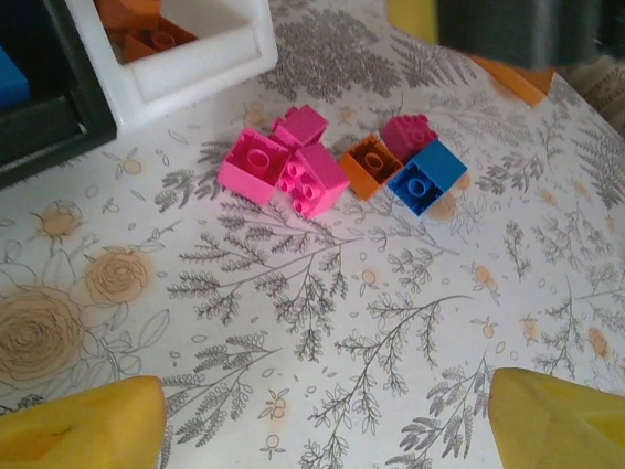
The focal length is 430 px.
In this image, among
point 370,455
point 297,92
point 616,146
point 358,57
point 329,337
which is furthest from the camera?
point 616,146

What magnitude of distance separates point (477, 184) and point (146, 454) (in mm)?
324

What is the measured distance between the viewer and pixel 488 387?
254 mm

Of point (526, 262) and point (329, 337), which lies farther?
point (526, 262)

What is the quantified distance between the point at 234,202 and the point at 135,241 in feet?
0.195

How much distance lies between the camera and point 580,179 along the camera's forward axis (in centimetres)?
42.2

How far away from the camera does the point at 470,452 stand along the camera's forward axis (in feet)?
0.751

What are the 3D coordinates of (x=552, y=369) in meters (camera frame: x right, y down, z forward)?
(0.160, 0.090, 0.282)

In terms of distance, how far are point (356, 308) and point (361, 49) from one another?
24.8cm

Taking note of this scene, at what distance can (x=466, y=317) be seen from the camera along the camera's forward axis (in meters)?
0.275

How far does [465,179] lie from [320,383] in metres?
0.214

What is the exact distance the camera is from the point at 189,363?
197 mm

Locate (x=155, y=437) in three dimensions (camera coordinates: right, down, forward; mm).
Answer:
(-33, 43, 90)

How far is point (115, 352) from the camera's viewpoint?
0.187 m

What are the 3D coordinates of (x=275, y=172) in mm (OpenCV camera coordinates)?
(-21, -35, 242)

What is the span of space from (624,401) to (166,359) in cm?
17.3

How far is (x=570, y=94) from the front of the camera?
511 millimetres

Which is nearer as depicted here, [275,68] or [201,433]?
[201,433]

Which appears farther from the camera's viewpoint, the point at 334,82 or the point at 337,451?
the point at 334,82

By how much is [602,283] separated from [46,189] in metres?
0.401

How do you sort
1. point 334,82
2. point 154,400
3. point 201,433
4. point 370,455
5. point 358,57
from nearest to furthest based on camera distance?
point 154,400, point 201,433, point 370,455, point 334,82, point 358,57

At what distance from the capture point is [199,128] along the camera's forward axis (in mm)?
266

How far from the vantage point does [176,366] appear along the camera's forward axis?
0.636ft
